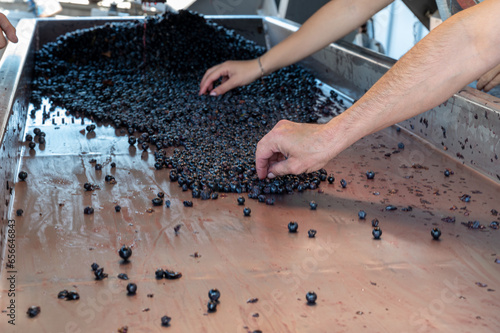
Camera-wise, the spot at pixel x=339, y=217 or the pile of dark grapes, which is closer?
spot at pixel x=339, y=217
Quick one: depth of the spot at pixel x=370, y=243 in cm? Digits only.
97.7
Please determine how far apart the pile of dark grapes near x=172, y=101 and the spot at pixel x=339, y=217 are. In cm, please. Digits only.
55.8
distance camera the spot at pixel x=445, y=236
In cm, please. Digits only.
99.4
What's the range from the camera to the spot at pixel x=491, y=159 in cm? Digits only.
112.5
